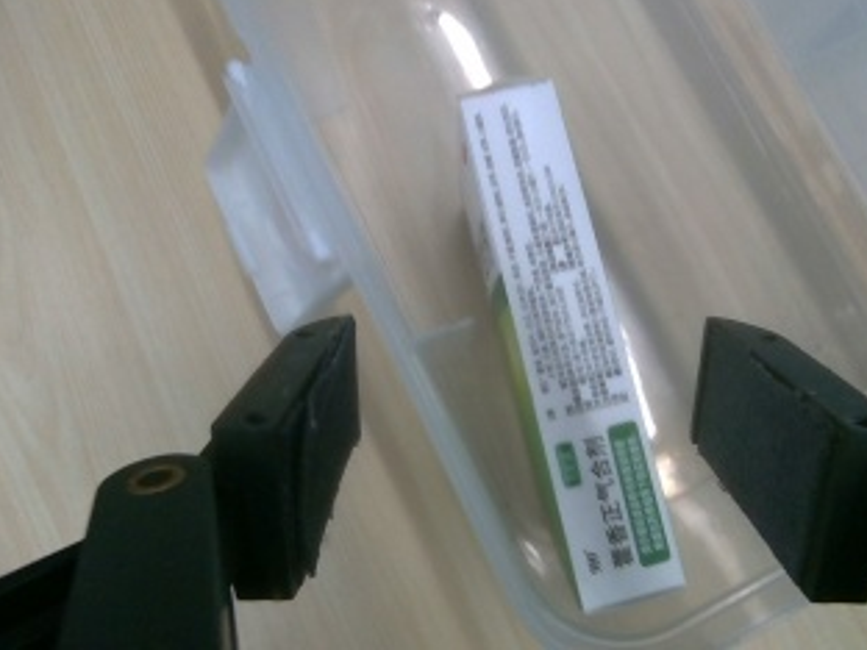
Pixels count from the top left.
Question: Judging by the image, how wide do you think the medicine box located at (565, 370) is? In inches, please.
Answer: 1.2 inches

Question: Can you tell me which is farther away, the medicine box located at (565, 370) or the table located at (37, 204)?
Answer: The table

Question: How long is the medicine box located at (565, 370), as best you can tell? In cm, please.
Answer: 13.9 centimetres

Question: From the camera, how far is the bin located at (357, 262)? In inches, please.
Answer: 6.2 inches

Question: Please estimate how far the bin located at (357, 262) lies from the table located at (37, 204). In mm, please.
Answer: 193 millimetres

